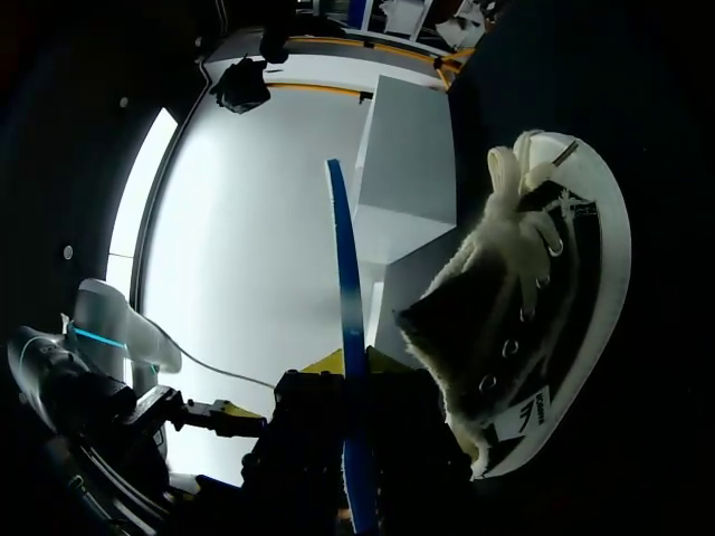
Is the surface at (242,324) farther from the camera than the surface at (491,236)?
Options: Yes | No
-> Yes
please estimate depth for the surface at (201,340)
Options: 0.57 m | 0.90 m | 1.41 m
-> 1.41 m
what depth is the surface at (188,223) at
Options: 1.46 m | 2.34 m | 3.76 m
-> 1.46 m
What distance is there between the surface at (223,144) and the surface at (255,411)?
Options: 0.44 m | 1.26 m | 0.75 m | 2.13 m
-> 2.13 m
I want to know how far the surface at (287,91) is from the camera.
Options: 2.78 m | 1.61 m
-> 1.61 m
